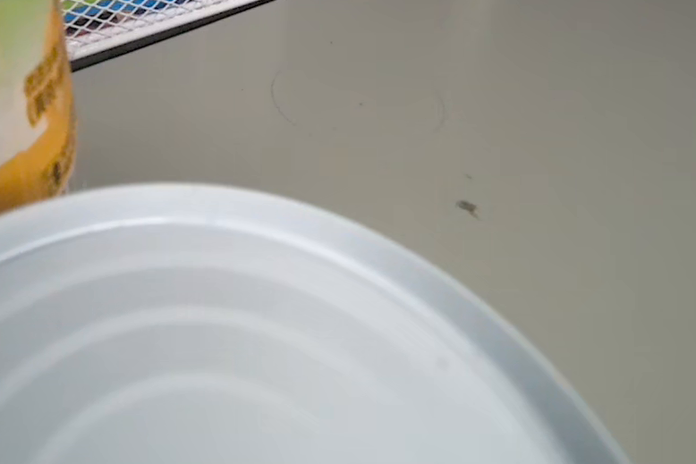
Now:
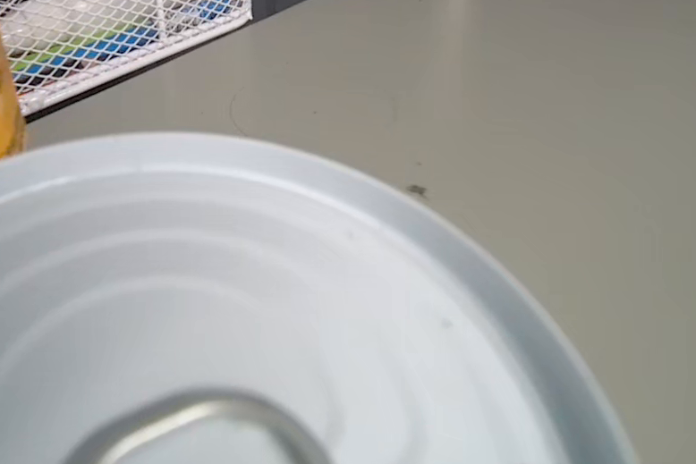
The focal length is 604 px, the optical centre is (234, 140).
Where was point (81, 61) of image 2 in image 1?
[117, 14]
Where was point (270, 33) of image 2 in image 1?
[313, 6]
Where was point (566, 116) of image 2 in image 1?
[623, 149]
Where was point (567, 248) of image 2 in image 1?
[623, 303]
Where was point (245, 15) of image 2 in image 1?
out of view
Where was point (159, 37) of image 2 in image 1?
out of view
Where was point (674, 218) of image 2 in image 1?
out of view
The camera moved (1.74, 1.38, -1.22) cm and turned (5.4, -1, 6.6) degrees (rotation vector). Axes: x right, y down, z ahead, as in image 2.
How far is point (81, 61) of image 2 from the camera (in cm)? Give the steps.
Same point in image 1: (117, 14)
Lens distortion: small, but non-square pixels can throw off triangulation
Depth ≈ 25.9 cm
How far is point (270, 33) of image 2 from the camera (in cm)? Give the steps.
Same point in image 1: (313, 6)
Lens distortion: small, but non-square pixels can throw off triangulation
Depth ≈ 28.2 cm
